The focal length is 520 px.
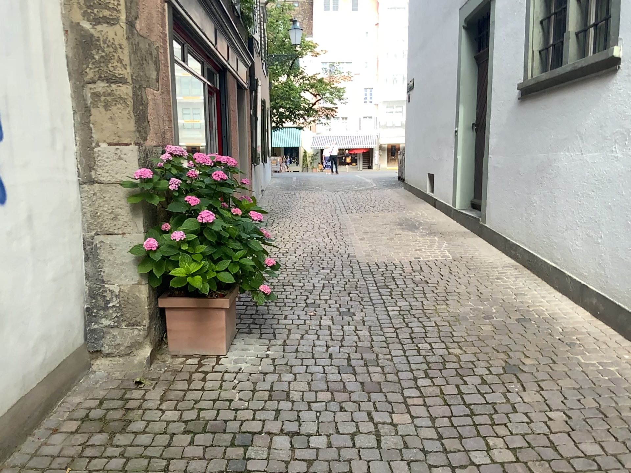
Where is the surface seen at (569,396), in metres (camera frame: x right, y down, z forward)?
(1.38, 0.85, 2.80)

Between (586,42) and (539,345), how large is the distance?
2360mm

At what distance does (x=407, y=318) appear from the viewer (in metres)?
4.06

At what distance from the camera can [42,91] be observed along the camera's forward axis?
8.58ft

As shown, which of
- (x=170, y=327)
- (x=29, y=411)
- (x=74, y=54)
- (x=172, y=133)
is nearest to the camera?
(x=29, y=411)

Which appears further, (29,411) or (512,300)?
(512,300)

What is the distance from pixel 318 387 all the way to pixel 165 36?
2487 mm

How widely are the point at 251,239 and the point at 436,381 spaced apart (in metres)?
1.43

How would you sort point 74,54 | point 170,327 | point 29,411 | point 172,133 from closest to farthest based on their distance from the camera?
point 29,411, point 74,54, point 170,327, point 172,133

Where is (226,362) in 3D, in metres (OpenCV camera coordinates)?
(-0.52, 0.78, 3.28)

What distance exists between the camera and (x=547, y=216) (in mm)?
4781

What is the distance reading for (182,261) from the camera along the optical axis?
10.0 feet

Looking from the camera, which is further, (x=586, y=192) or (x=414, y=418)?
(x=586, y=192)

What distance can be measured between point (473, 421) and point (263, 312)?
1934 mm

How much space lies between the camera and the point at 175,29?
4.38m

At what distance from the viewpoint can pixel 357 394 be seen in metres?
2.92

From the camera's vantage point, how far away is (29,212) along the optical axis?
2496mm

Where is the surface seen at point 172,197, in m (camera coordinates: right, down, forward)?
(-0.83, -0.24, 3.16)

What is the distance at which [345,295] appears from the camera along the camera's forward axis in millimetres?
4621

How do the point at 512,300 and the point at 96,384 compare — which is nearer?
the point at 96,384

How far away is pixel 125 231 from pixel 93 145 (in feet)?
1.71

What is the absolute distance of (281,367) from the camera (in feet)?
10.6

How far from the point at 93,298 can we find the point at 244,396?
109cm
